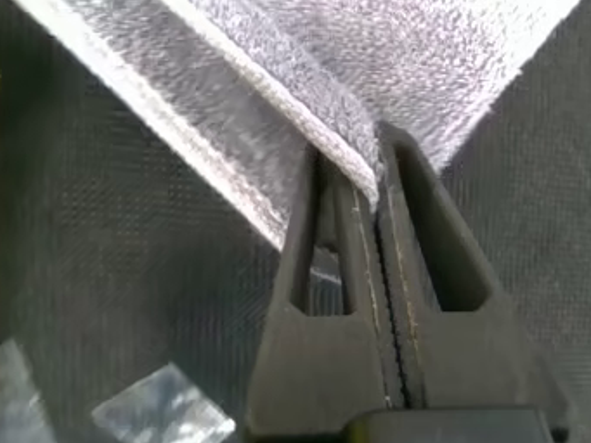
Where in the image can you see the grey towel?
(420, 6)

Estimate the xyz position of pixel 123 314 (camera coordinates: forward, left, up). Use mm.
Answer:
(118, 37, -20)

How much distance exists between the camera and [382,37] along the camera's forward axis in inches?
4.99

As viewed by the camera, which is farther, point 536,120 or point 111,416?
point 536,120

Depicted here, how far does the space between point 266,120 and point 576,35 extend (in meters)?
0.09

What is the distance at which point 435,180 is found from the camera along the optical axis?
0.339ft

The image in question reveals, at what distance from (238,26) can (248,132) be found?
2.2cm

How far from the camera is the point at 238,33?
0.11 meters

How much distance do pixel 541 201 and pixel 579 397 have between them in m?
0.06

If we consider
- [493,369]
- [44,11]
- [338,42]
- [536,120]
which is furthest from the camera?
[536,120]

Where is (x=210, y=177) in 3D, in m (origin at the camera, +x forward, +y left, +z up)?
(0.115, 0.018, 0.009)

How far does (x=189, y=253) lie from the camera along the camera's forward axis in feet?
0.40

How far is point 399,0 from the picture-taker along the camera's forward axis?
12.7 centimetres

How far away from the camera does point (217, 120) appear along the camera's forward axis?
11.4cm

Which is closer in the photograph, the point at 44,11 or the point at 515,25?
the point at 44,11

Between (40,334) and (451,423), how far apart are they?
0.274ft

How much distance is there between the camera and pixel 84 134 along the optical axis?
112 mm

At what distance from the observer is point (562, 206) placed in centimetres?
15.4
